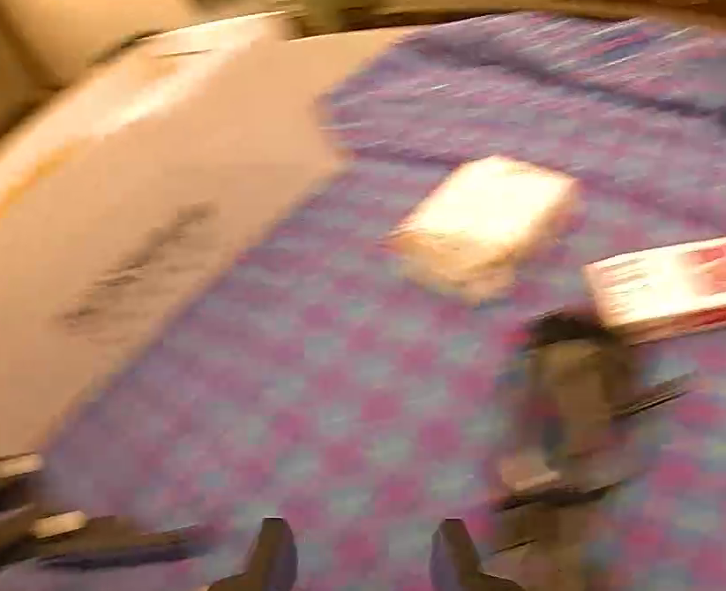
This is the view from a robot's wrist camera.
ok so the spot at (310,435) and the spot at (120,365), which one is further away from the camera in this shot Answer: The spot at (120,365).
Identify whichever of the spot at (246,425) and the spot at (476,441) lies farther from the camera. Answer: The spot at (246,425).
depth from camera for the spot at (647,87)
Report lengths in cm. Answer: 31.6 cm.
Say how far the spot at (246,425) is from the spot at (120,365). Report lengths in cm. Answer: 11.5 cm.
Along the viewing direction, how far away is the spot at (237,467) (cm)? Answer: 22.1 cm.
